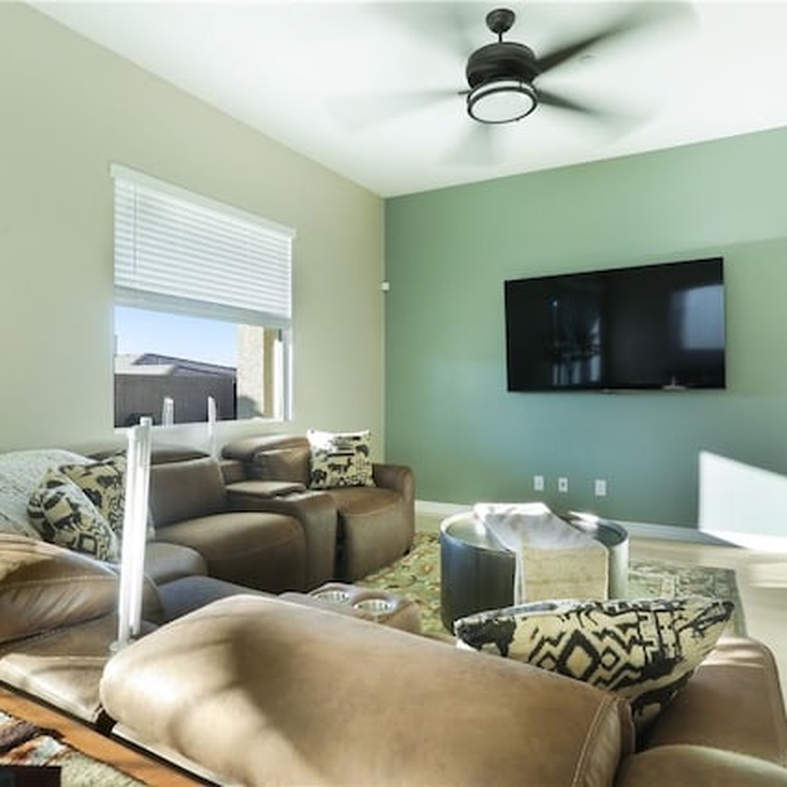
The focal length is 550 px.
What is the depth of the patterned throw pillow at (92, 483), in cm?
230.6
